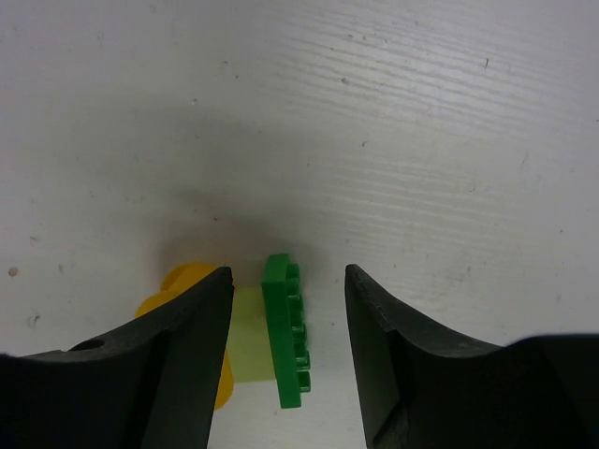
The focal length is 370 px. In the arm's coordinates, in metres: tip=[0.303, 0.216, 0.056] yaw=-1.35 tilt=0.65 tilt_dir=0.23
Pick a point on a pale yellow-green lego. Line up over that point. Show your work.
Pale yellow-green lego: pixel (246, 337)
Spot straight below the gripper: (289, 267)
Offset right in the image ≈ -0.019 m
Offset up in the image ≈ -0.029 m
Image right, in the arm's axes = (cos(yaw), sin(yaw)) = (cos(-1.35), sin(-1.35)) = (0.219, -0.976)
Image up, in the arm's axes = (-sin(yaw), cos(yaw)) = (0.976, 0.219)
Move = offset right × image right + offset up × image up = -0.019 × (0.219, -0.976) + (-0.029) × (0.976, 0.219) = (-0.032, 0.012) m
Goal = tip + move = (0.303, 0.216) + (-0.032, 0.012) = (0.271, 0.228) m
Length of the move = √((-0.032)² + 0.012²) = 0.034 m
Lined up already (within 0.02 m)? 0.034 ≥ 0.02, so no
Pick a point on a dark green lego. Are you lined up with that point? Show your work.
Dark green lego: pixel (285, 332)
Spot straight below the gripper: (289, 267)
Offset right in the image ≈ -0.002 m
Offset up in the image ≈ -0.026 m
Image right, in the arm's axes = (cos(yaw), sin(yaw)) = (cos(-1.35), sin(-1.35)) = (0.219, -0.976)
Image up, in the arm's axes = (-sin(yaw), cos(yaw)) = (0.976, 0.219)
Move = offset right × image right + offset up × image up = -0.002 × (0.219, -0.976) + (-0.026) × (0.976, 0.219) = (-0.026, -0.004) m
Goal = tip + move = (0.303, 0.216) + (-0.026, -0.004) = (0.277, 0.212) m
Length of the move = √((-0.026)² + (-0.004)²) = 0.026 m
Lined up (within 0.02 m)? 0.026 ≥ 0.02, so no
